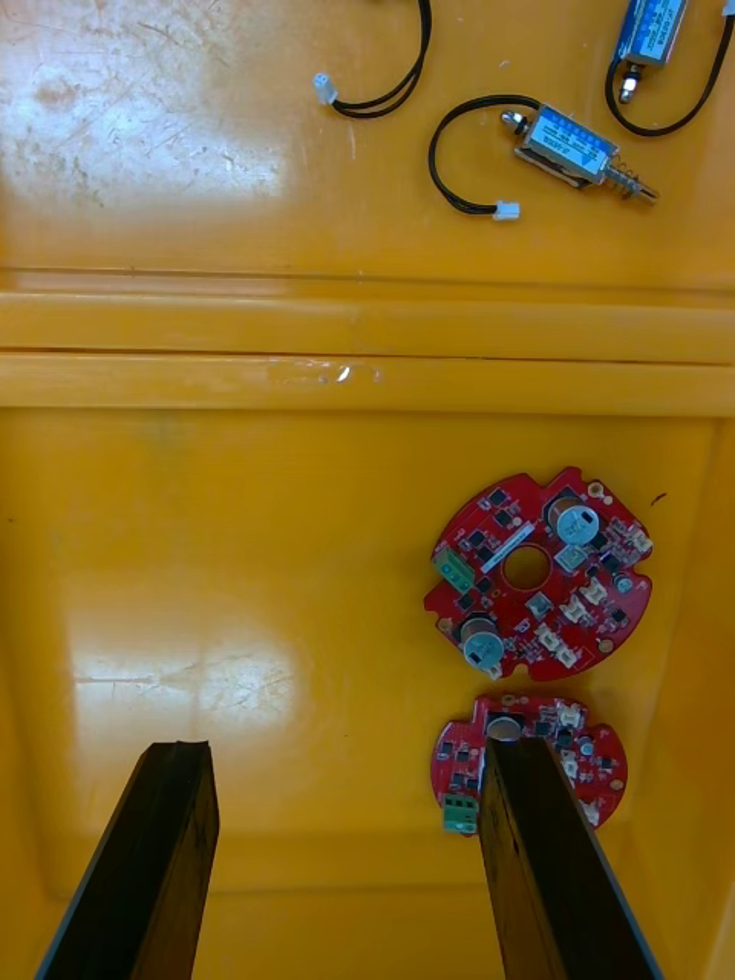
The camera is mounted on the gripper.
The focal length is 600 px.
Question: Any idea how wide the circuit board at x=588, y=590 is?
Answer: 0.088 m

